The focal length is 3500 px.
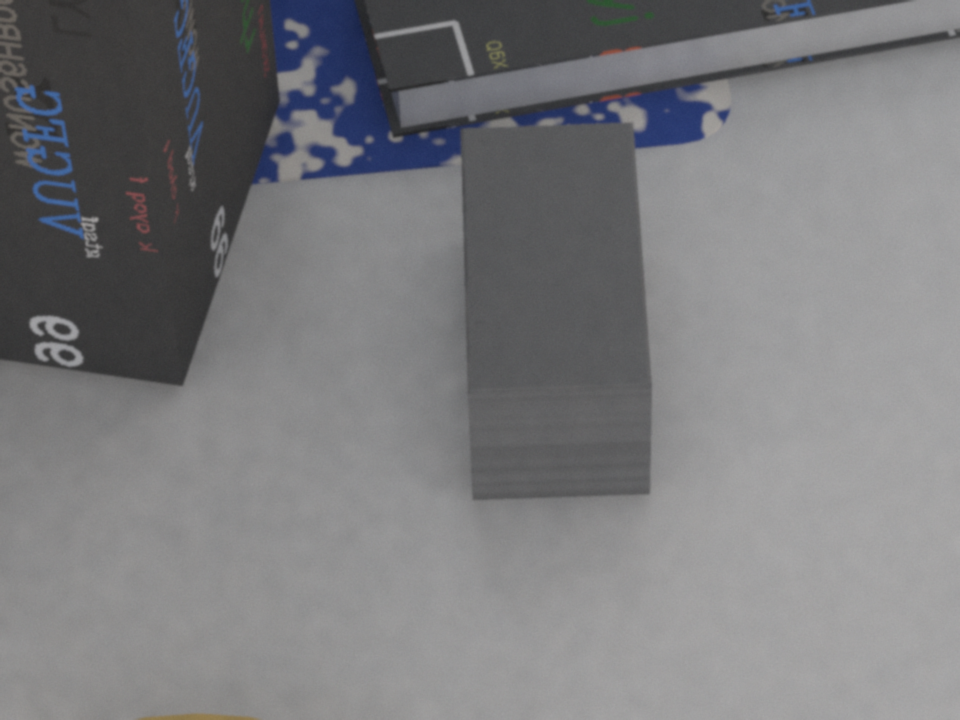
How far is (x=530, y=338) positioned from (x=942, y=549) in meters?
0.083

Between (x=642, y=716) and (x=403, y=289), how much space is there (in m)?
0.107

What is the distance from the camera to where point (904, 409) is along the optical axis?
64.4 centimetres

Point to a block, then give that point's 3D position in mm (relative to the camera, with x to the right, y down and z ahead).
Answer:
(555, 312), at (13, -8, 620)

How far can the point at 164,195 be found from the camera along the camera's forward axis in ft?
2.020

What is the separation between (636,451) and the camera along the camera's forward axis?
2.042ft

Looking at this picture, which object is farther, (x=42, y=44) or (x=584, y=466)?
(x=584, y=466)

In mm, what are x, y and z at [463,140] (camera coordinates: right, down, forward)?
(-3, -41, 647)

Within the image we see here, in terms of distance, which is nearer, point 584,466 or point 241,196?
point 584,466

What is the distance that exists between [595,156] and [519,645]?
0.094 m

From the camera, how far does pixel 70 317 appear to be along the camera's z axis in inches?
25.23

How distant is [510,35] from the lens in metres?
0.688

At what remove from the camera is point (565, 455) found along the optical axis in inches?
24.51

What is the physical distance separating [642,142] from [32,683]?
0.549 feet

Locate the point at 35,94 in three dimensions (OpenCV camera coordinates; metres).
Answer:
(-0.076, -0.045, 0.596)

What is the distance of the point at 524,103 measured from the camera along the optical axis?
693mm

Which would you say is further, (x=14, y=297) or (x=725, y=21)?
(x=725, y=21)

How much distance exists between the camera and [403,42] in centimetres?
68.8
